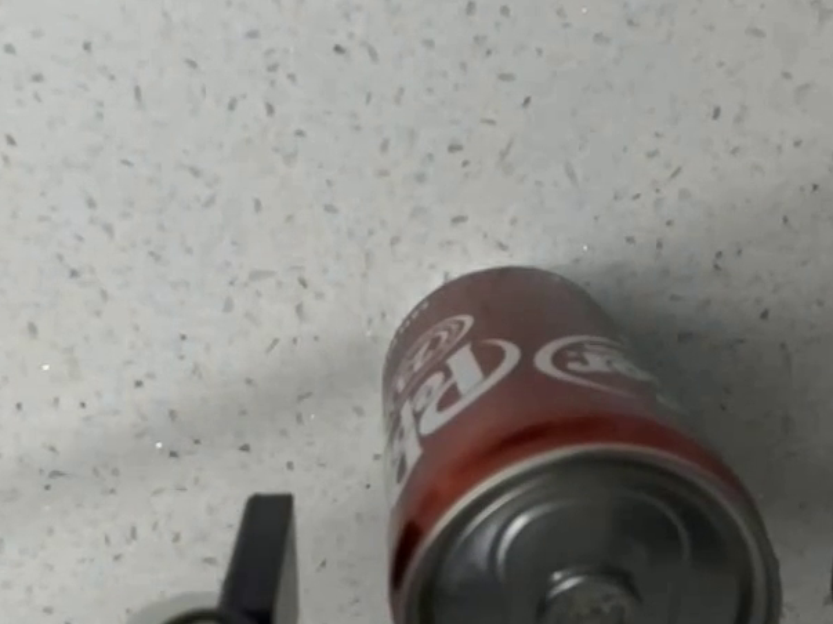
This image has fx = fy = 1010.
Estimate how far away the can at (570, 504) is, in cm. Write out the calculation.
Physical size ~ 5.1 cm
Opposite edges: (391, 516), (749, 494)
Apparent size = sqrt((749 - 391)**2 + (516 - 494)**2) = 359 px
Depth = focal length * physical size / apparent size = 1010 * 5.1 / 359 = 14.3 cm
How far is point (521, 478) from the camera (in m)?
0.137
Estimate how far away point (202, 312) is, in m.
0.234
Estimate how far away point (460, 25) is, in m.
0.212
